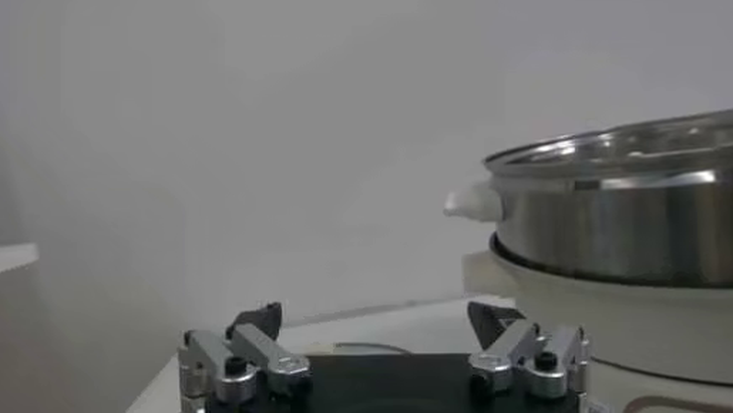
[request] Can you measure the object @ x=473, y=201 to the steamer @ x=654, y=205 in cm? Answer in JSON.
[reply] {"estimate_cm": 13.1}
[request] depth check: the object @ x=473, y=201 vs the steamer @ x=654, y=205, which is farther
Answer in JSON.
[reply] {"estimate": "object @ x=473, y=201"}
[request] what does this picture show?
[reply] a gripper's two metal jaws at the bottom of the view, facing a plain pale wall, with a metal and white steamer-like pot on a white surface to the right.
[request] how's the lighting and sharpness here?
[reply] dim, flat light and a bit soft
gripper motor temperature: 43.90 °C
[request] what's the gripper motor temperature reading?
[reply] the gripper motor temperature reads 43.90 °C.
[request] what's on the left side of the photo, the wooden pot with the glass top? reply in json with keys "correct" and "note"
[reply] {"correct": false, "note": "the pot is on the right side, and it's shiny metal over a white base, not wood"}
